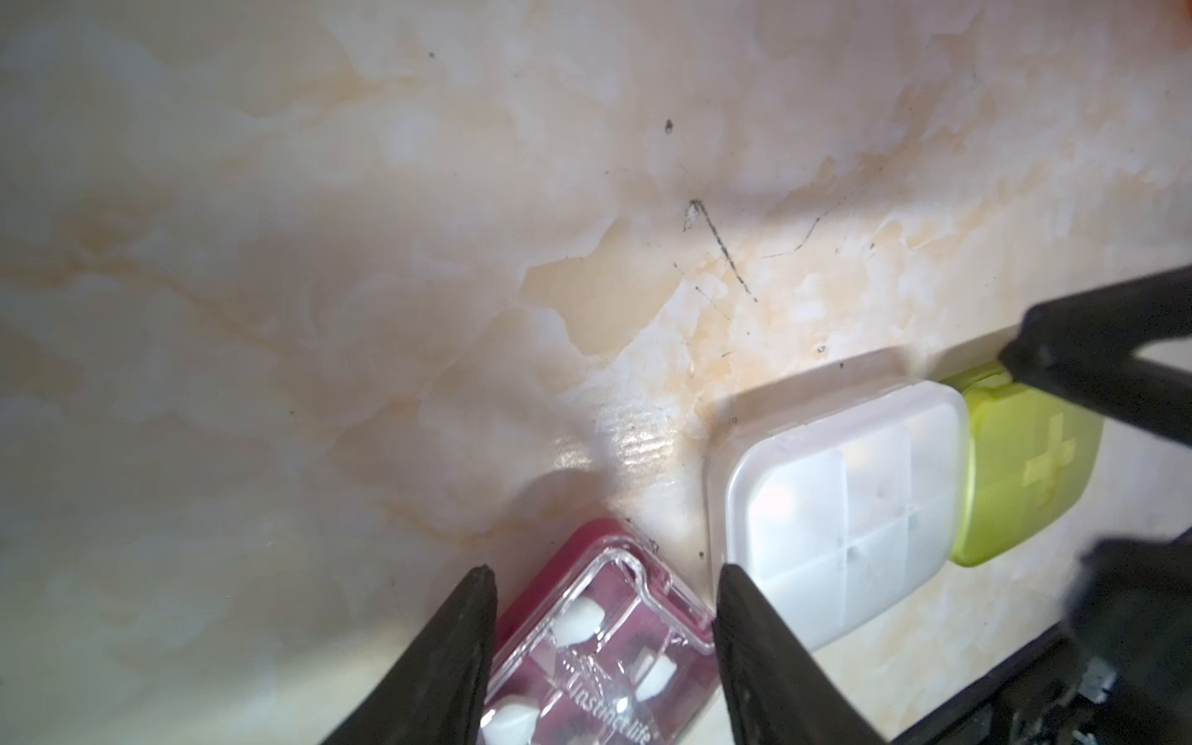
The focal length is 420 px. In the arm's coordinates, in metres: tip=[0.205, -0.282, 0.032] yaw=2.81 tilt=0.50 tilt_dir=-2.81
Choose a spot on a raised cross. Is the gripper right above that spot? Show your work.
Raised cross: at (1047, 460)
Spot straight below the gripper: (584, 577)
Gap right in the picture ≈ 0.194 m
Gap up in the picture ≈ 0.000 m
Picture right, in the arm's axes = (cos(yaw), sin(yaw)) = (cos(2.81), sin(2.81)) = (-0.946, 0.326)
Picture up, in the arm's axes = (-sin(yaw), cos(yaw)) = (-0.326, -0.946)
Move = gap right × picture right + gap up × picture up = 0.194 × (-0.946, 0.326) + 0.000 × (-0.326, -0.946) = (-0.184, 0.063) m
New position = tip + move = (0.205, -0.282) + (-0.184, 0.063) = (0.021, -0.219) m
Length of the move = √((-0.184)² + 0.063²) = 0.194 m
Lined up (within 0.02 m)? 0.194 ≥ 0.02, so no
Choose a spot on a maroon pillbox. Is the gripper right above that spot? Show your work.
Maroon pillbox: at (554, 567)
Spot straight below the gripper: (584, 577)
Gap right in the picture ≈ -0.006 m
Gap up in the picture ≈ -0.001 m
Picture right, in the arm's axes = (cos(yaw), sin(yaw)) = (cos(2.81), sin(2.81)) = (-0.946, 0.326)
Picture up, in the arm's axes = (-sin(yaw), cos(yaw)) = (-0.326, -0.946)
Move = gap right × picture right + gap up × picture up = -0.006 × (-0.946, 0.326) + (-0.001) × (-0.326, -0.946) = (0.006, -0.001) m
New position = tip + move = (0.205, -0.282) + (0.006, -0.001) = (0.211, -0.283) m
Length of the move = √(0.006² + (-0.001)²) = 0.006 m
Lined up (within 0.02 m)? 0.006 < 0.02, so yes
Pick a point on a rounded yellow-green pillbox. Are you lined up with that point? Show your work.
Rounded yellow-green pillbox: at (1007, 496)
Spot straight below the gripper: (584, 577)
Gap right in the picture ≈ 0.169 m
Gap up in the picture ≈ -0.009 m, ignoring height (the point only appears above the landing spot because of the viewpoint)
Picture right, in the arm's axes = (cos(yaw), sin(yaw)) = (cos(2.81), sin(2.81)) = (-0.946, 0.326)
Picture up, in the arm's axes = (-sin(yaw), cos(yaw)) = (-0.326, -0.946)
Move = gap right × picture right + gap up × picture up = 0.169 × (-0.946, 0.326) + (-0.009) × (-0.326, -0.946) = (-0.157, 0.064) m
New position = tip + move = (0.205, -0.282) + (-0.157, 0.064) = (0.048, -0.218) m
Length of the move = √((-0.157)² + 0.064²) = 0.170 m
Lined up (within 0.02 m)? 0.170 ≥ 0.02, so no
